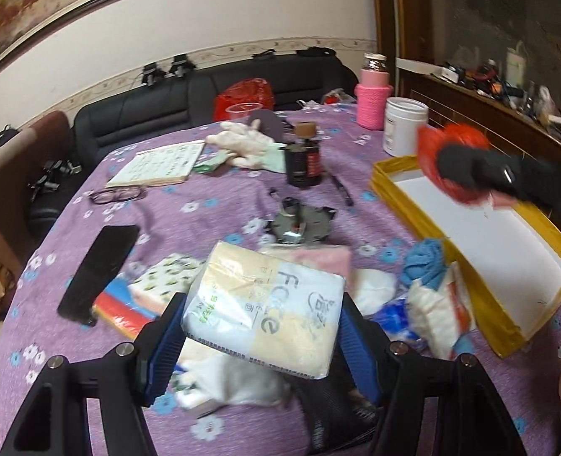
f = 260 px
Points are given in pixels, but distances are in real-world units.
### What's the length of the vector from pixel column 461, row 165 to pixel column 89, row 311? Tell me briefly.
That's roughly 0.349 meters.

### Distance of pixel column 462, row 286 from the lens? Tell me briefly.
I'd say 0.211 meters.

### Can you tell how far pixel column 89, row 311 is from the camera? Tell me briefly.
Depth: 0.224 meters.

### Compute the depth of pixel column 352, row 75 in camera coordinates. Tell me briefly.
Maybe 1.443 meters.

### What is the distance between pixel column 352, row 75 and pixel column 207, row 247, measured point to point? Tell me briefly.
roughly 1.639 meters

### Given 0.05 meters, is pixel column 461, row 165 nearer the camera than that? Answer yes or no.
No

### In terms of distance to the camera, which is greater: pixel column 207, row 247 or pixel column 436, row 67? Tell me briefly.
Pixel column 436, row 67, it's more distant.

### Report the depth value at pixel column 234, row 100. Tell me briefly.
That's 1.141 meters.

